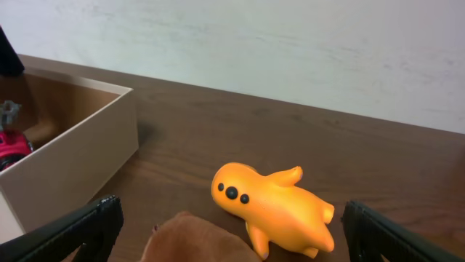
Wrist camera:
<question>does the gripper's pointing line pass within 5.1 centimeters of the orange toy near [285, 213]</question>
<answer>no</answer>
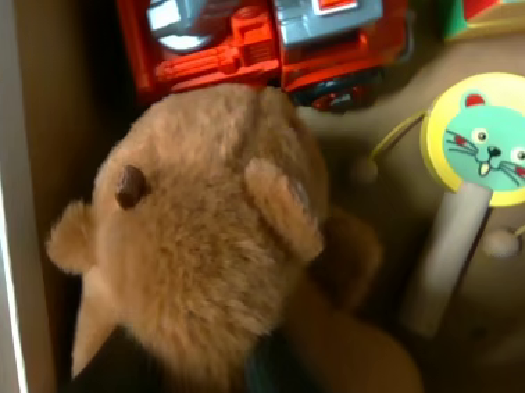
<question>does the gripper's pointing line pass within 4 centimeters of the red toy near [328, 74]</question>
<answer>no</answer>
